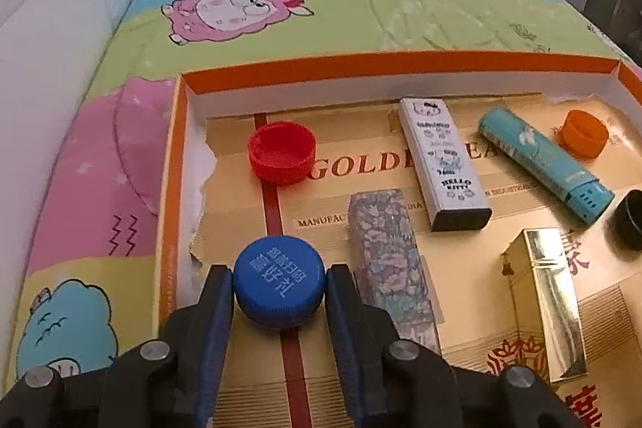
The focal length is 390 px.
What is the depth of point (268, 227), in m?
0.158
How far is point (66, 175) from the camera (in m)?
0.190
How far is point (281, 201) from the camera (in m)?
0.167
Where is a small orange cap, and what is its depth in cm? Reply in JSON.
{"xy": [584, 132], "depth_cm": 17.5}
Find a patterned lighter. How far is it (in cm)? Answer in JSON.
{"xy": [389, 248], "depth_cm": 12.4}
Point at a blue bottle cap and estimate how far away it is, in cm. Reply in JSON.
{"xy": [280, 279], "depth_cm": 11.7}
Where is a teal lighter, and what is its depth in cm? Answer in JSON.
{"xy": [544, 168], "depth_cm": 15.6}
